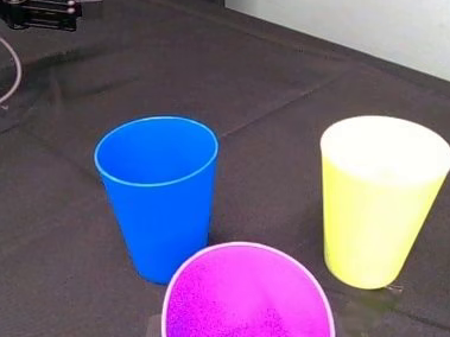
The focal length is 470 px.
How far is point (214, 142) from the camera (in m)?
0.24
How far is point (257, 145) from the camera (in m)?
0.39
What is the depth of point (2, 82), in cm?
49.5
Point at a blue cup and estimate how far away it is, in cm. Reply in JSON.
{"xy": [157, 160], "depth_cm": 27.8}
